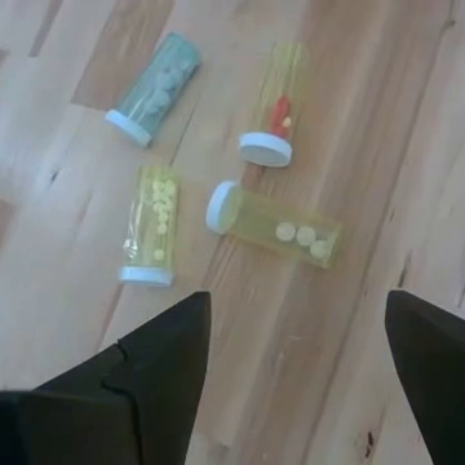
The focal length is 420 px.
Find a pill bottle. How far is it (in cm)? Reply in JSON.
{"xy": [138, 111], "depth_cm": 23.3}
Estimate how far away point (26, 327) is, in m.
0.244
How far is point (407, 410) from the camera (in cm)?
18.2
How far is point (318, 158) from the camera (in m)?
0.218
